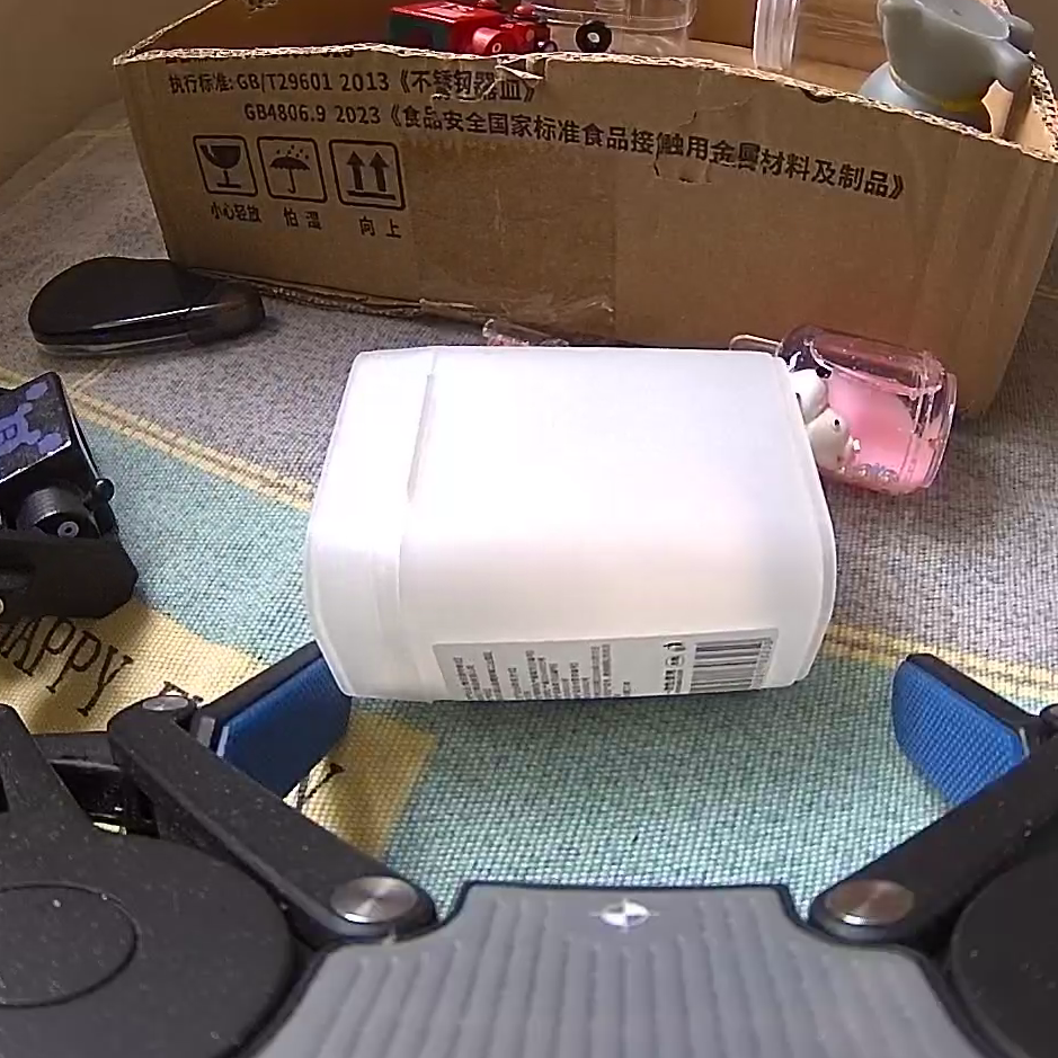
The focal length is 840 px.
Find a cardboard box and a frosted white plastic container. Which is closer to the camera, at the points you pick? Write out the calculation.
Cardboard box: at (693, 201), depth ≈ 17.9 cm
Frosted white plastic container: at (530, 522), depth ≈ 12.5 cm
Comparison: 12.5 < 17.9
Closer to the camera: frosted white plastic container
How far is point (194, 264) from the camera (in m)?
0.235
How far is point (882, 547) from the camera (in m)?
0.177
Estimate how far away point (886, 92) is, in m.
0.211
